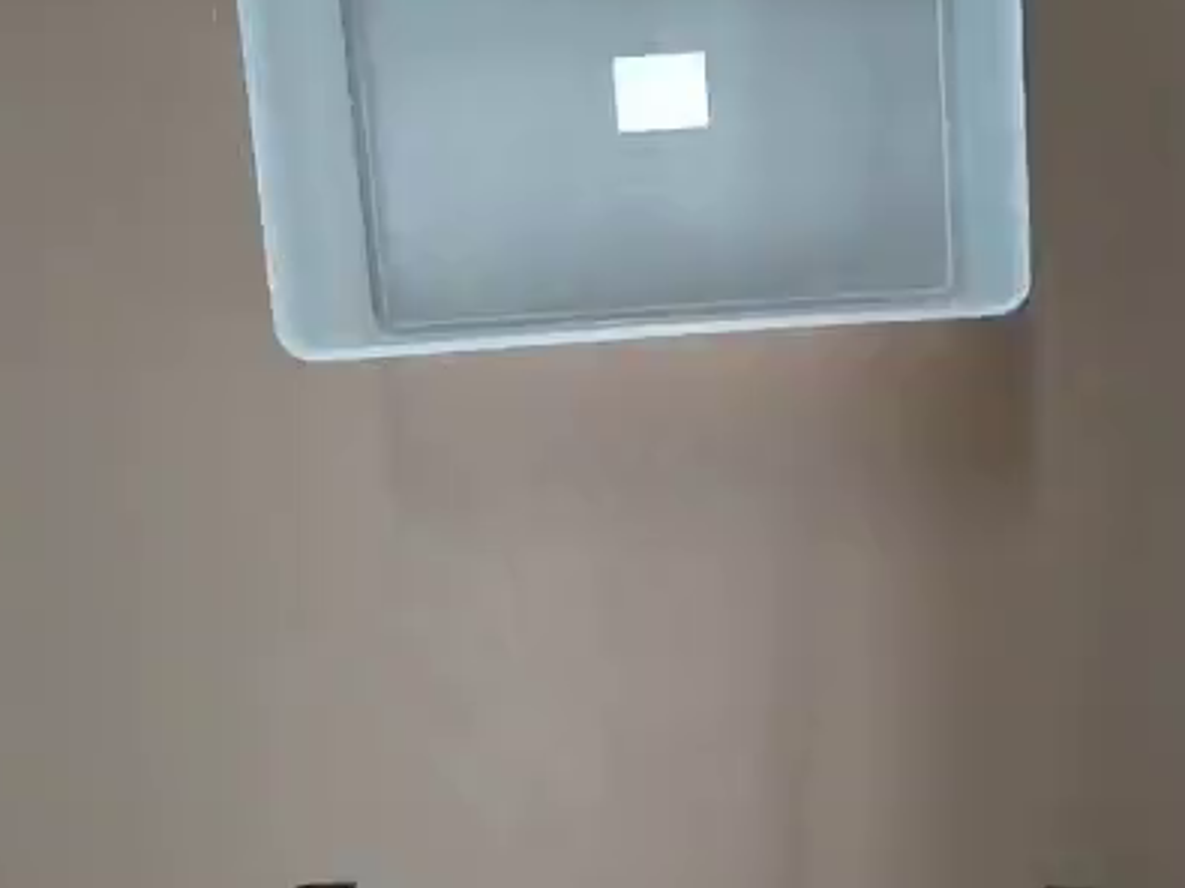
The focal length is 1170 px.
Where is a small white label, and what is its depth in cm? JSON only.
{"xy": [661, 88], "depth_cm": 57.8}
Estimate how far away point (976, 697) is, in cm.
62.3
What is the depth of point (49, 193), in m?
0.577
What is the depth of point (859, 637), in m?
0.617
